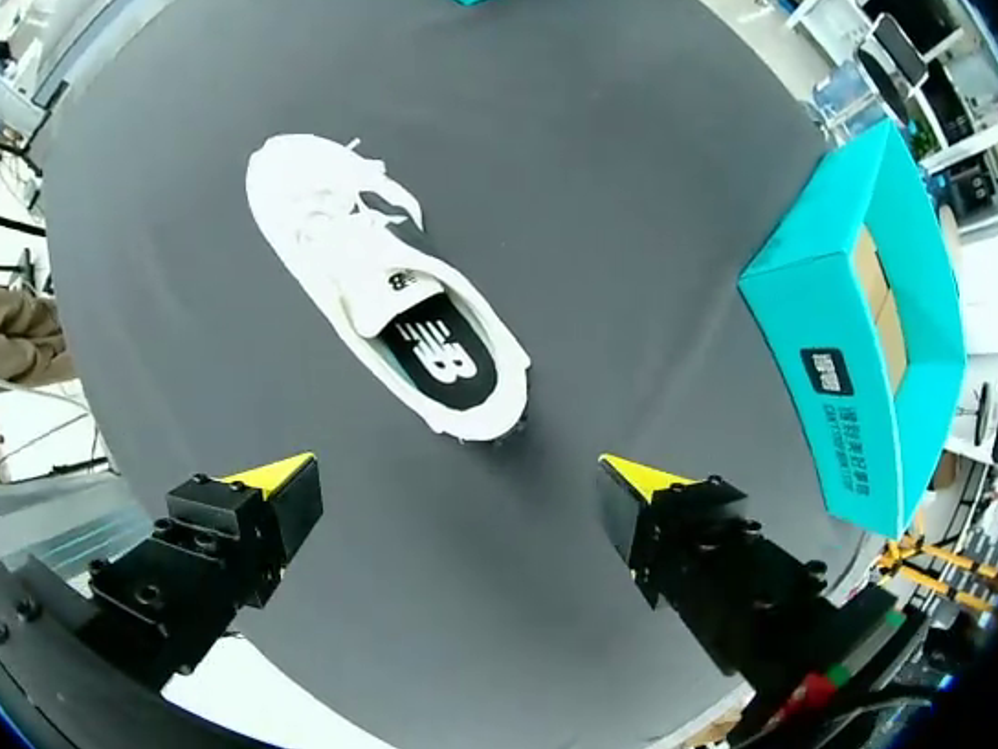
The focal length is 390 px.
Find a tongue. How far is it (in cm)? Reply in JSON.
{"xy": [377, 300], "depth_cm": 21.1}
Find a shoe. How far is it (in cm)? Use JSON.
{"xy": [343, 226], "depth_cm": 22.9}
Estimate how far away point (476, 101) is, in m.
0.312
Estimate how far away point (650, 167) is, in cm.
30.5
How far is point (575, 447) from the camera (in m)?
0.294
